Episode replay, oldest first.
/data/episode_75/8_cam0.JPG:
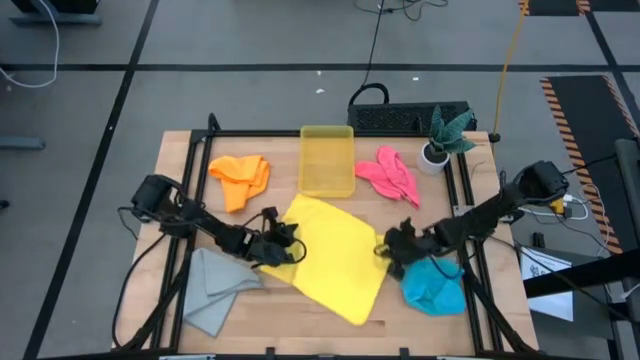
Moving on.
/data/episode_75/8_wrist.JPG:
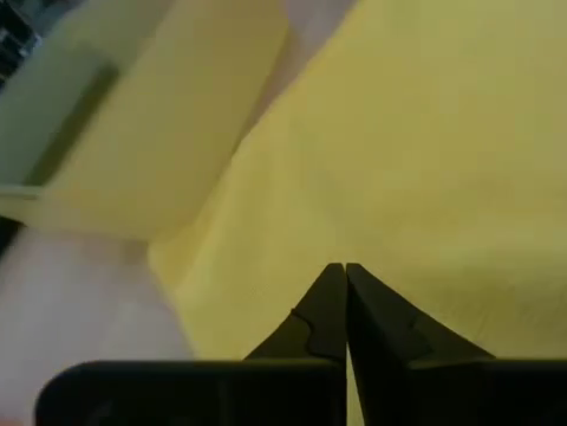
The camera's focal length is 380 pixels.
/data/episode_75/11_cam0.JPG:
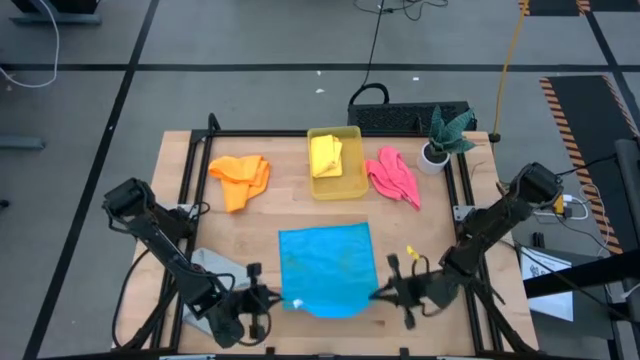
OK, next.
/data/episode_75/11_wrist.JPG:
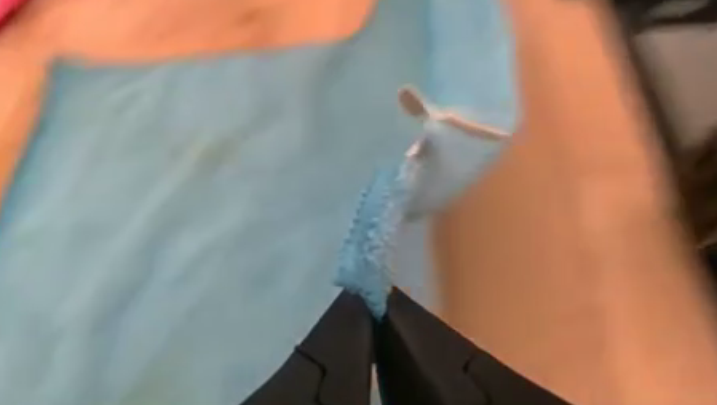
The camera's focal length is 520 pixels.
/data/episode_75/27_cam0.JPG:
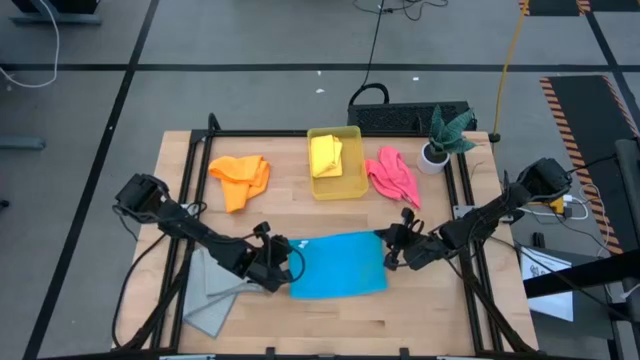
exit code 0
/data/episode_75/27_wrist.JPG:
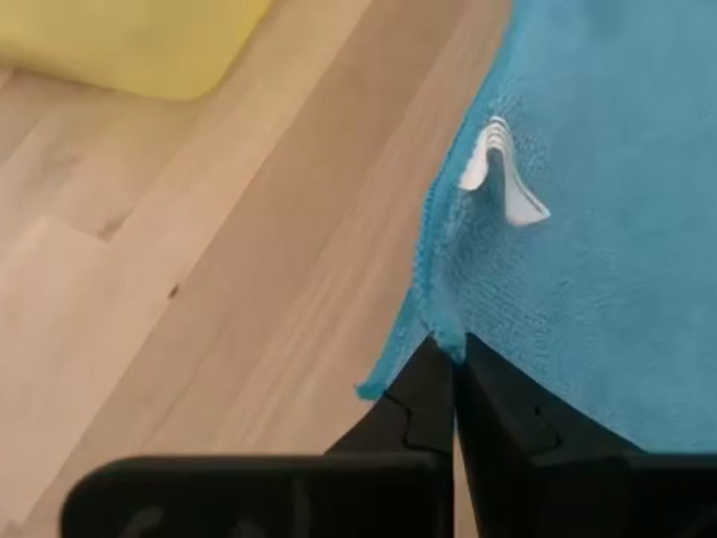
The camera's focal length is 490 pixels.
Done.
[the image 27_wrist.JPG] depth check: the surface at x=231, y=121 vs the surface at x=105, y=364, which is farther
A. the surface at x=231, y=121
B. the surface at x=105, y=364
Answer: A
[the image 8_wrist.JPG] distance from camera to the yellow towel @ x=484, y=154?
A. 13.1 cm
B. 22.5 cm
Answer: A
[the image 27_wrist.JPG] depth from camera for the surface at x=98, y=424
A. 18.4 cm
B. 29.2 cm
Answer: A
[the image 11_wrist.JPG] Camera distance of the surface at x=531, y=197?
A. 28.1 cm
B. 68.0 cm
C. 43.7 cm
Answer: A
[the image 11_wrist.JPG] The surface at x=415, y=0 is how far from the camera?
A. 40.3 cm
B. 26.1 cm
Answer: A
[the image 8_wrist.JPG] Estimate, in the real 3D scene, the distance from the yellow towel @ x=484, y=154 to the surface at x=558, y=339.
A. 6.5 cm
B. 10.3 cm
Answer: A
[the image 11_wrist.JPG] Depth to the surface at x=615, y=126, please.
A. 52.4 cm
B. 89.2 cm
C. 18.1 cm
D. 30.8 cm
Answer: D
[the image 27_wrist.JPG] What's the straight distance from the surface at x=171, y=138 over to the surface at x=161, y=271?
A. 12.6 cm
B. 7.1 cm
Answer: B
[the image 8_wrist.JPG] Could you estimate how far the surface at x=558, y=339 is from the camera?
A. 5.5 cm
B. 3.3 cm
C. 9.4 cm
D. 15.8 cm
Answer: C
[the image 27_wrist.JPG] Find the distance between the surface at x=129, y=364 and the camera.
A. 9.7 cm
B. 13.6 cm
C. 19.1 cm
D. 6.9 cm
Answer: C
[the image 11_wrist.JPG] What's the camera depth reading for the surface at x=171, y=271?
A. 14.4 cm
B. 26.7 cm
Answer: B
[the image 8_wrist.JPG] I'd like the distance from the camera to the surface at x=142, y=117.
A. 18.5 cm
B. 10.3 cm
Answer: A
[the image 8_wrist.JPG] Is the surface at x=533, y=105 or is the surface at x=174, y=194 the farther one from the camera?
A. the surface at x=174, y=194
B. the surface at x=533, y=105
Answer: A
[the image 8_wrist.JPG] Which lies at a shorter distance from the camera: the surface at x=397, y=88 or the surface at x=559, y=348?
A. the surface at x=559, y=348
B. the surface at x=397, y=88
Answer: A
